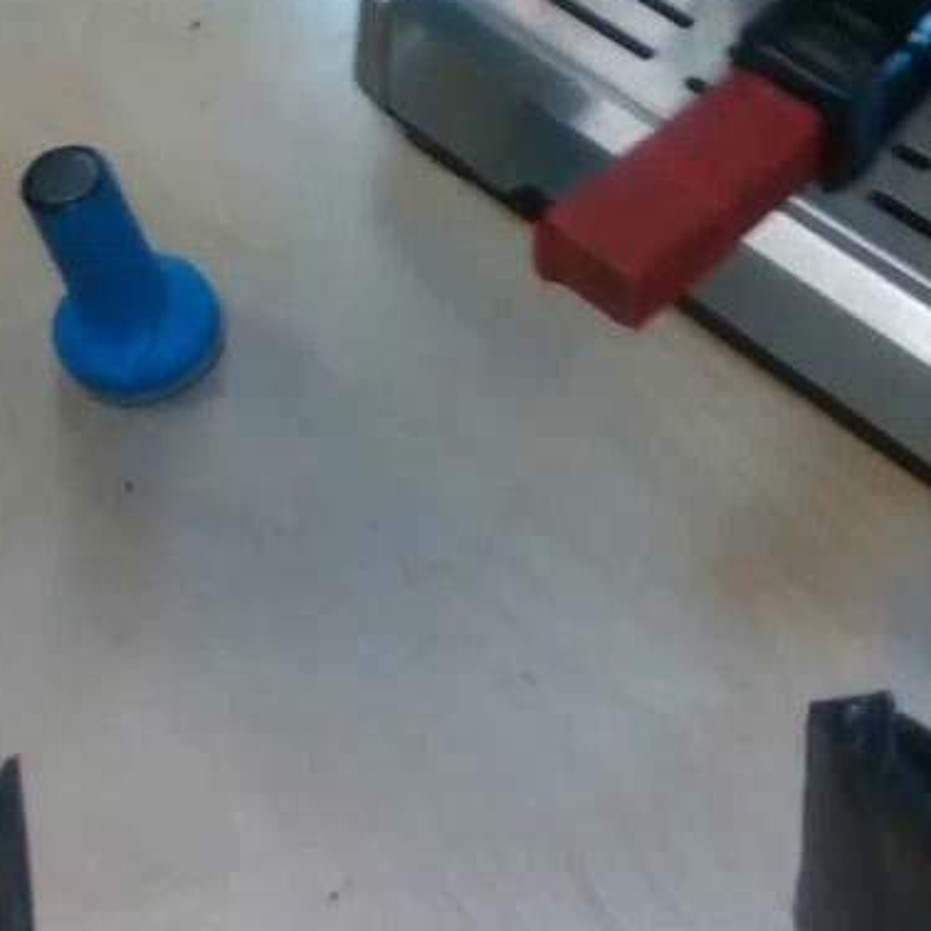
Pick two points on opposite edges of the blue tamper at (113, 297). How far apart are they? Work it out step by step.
True size ~ 7.3 cm
Edge pixels: (22, 187), (186, 385)
Apparent size = sqrt((186 - 22)**2 + (385 - 187)**2) = 257 px
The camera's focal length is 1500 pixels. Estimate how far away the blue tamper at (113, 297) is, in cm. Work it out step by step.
Depth = focal length * true size / apparent size = 1500 * 7.3 / 257 = 42.6 cm
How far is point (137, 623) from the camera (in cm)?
40.9
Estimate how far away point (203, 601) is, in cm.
40.9
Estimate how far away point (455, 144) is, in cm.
45.2
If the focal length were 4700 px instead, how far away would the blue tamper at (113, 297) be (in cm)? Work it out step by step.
Depth = focal length * true size / apparent size = 4700 * 7.3 / 257 = 133.5 cm
